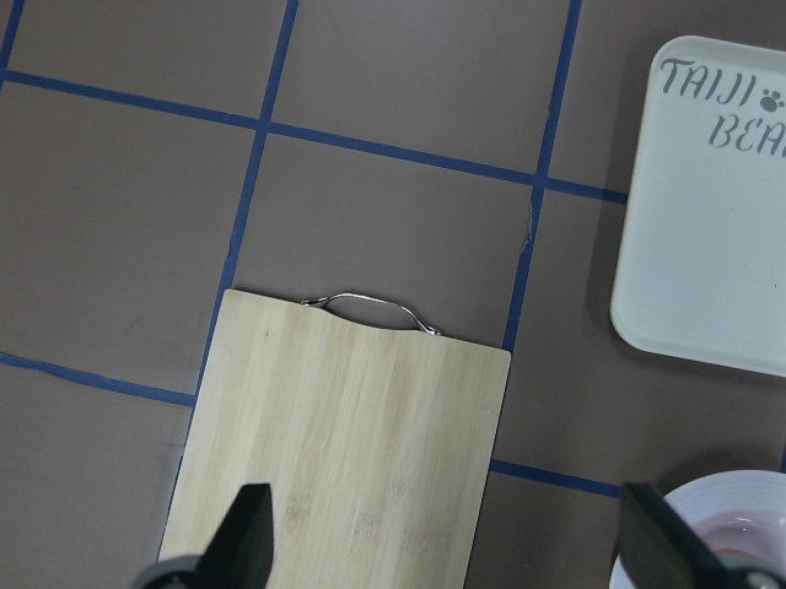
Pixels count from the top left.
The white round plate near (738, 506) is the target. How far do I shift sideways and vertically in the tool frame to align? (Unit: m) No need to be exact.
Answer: Right 0.25 meters, down 0.13 meters
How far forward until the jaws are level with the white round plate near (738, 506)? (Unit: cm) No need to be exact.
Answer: 26 centimeters
